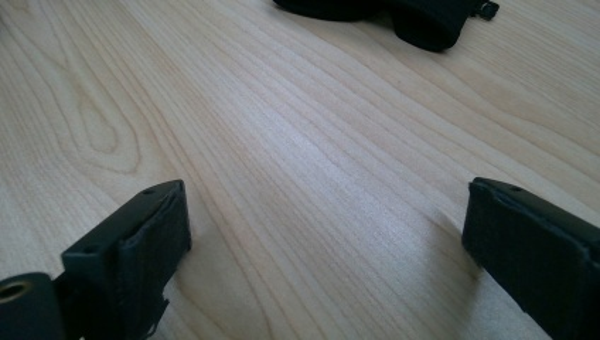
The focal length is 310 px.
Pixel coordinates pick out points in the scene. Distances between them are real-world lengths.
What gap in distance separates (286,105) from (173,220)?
6.9cm

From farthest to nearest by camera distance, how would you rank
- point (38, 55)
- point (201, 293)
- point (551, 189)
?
point (38, 55) → point (551, 189) → point (201, 293)

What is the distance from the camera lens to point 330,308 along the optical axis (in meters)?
0.092

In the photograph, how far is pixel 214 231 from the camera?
10.0cm

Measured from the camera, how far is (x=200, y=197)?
0.105 metres

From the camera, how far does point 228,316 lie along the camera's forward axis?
8.8cm

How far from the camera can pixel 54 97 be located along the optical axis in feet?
0.409

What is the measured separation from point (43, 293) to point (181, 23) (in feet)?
0.443

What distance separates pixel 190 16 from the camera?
14.9cm

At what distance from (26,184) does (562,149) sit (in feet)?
0.652

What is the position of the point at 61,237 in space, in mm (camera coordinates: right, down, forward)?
(-76, 22, 97)

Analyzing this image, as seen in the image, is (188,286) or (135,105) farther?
(135,105)

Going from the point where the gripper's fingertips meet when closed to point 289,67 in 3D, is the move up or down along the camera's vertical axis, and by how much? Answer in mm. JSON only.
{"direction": "up", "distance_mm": 52}

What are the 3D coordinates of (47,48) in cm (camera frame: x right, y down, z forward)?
(-11.4, -5.5, 13.8)

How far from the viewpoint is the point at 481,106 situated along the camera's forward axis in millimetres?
129

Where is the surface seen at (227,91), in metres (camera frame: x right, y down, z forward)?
(-0.030, -0.033, 0.128)

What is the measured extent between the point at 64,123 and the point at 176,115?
42mm

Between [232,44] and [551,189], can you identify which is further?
[232,44]

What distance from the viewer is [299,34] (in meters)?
0.144

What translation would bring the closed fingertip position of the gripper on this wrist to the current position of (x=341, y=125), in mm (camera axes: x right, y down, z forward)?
(8, -24, 11)

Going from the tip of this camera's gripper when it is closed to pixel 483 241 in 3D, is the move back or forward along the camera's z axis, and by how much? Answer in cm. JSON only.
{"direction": "back", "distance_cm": 3.1}

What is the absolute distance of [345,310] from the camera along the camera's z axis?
0.092m

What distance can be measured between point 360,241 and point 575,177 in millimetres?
87

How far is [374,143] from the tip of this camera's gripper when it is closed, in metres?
0.027

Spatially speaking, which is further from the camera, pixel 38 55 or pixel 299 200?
pixel 38 55

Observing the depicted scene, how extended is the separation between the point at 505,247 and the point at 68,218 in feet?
0.420

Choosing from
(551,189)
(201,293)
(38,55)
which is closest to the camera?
(201,293)
